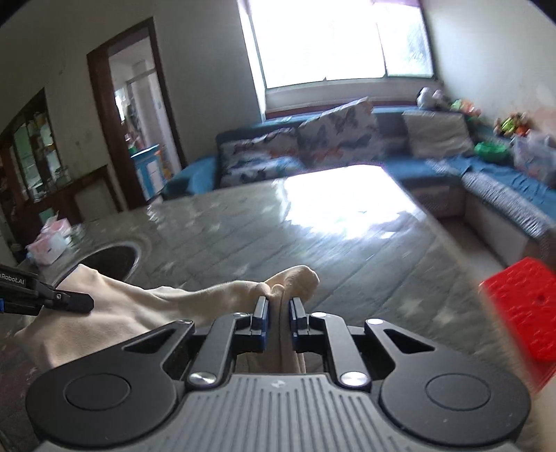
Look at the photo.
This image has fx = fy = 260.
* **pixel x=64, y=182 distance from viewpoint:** 7ft
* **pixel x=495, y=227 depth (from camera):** 3ft
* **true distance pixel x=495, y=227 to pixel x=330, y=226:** 4ft
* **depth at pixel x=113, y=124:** 7ft
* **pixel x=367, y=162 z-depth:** 6ft
